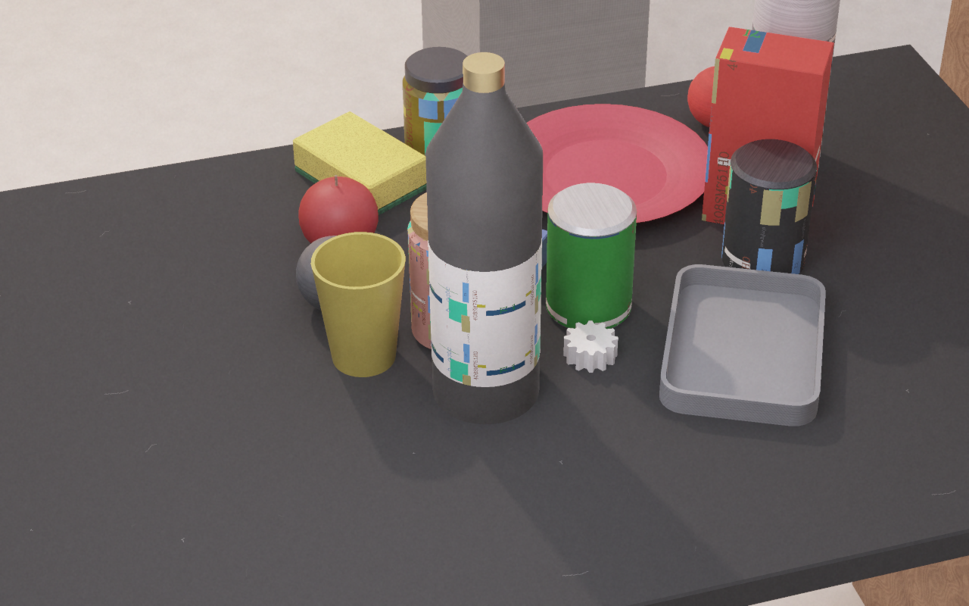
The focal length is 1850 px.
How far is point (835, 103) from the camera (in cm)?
186.8
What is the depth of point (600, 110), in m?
1.830
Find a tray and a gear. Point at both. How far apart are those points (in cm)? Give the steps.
Tray: at (744, 345), depth ≈ 156.6 cm
Gear: at (590, 346), depth ≈ 154.2 cm
Offset in the image plane ≈ 13.1 cm
Depth offset = 156.6 - 154.2 = 2.4 cm
Straight-line distance = √(offset in the image plane² + depth offset²) = √(13.1² + 2.4²) = 13.3 cm
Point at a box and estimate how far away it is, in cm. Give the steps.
Position in the image: (763, 101)
Edge pixels: (710, 123), (822, 137)
Apparent size = √((822 - 710)² + (137 - 123)²) = 113 px
Physical size ≈ 9.9 cm
Depth = focal length × physical size / apparent size = 1850 × 9.9 / 113 = 162.1 cm
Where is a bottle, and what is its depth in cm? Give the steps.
Position in the image: (484, 251)
Edge pixels: (428, 238), (541, 238)
Apparent size = 541 - 428 = 113 px
Physical size ≈ 8.6 cm
Depth = focal length × physical size / apparent size = 1850 × 8.6 / 113 = 140.8 cm
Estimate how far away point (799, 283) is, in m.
1.612
